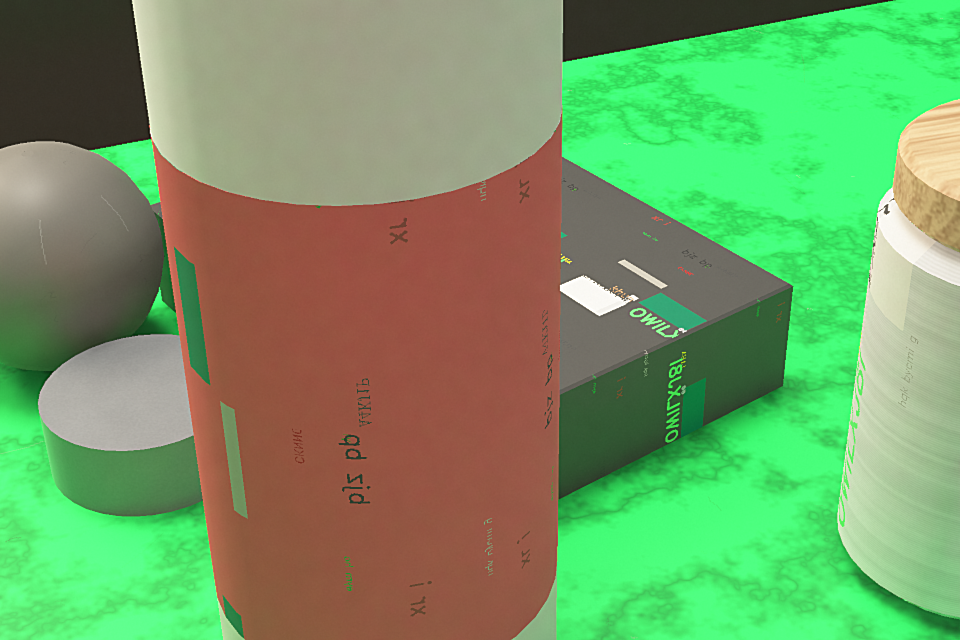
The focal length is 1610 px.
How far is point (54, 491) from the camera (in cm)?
44.4
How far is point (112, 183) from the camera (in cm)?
46.8
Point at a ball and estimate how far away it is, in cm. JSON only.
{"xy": [71, 254], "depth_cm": 45.3}
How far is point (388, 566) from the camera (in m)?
0.31
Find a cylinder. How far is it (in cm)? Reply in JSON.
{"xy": [122, 428], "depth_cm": 43.1}
